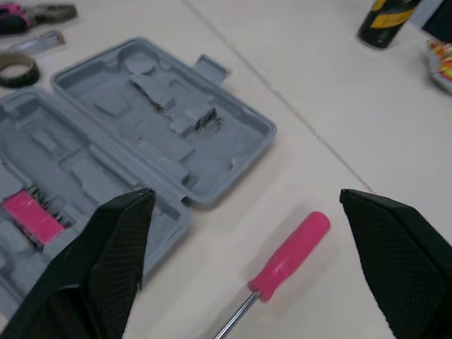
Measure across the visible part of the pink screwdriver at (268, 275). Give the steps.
Physical span ≈ 1.6 cm
Endpoints: (262, 270), (279, 285)
Span in the image = sqrt((279 - 262)^2 + (285 - 270)^2) = 23 px
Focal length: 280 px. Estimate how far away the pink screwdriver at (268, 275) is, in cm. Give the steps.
Depth = focal length * physical span / span in the image = 280 * 1.6 / 23 = 19.5 cm
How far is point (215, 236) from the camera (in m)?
0.219
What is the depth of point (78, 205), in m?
0.209
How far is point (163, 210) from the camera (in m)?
0.215
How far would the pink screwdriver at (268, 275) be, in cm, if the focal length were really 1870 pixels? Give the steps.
Depth = focal length * physical span / span in the image = 1870 * 1.6 / 23 = 130.1 cm
